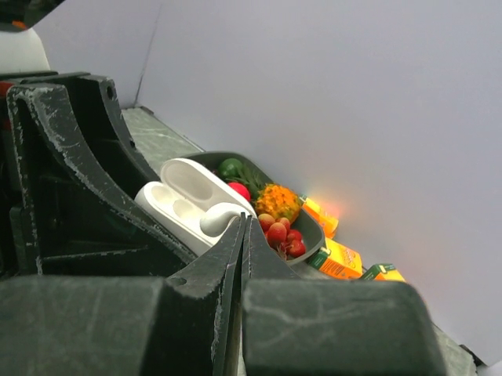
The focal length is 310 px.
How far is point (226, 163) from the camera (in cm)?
79.2
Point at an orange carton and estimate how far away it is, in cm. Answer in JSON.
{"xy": [335, 260], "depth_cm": 69.8}
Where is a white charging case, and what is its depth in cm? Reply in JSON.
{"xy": [190, 199], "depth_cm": 18.0}
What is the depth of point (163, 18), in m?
0.834
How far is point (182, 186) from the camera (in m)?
0.177
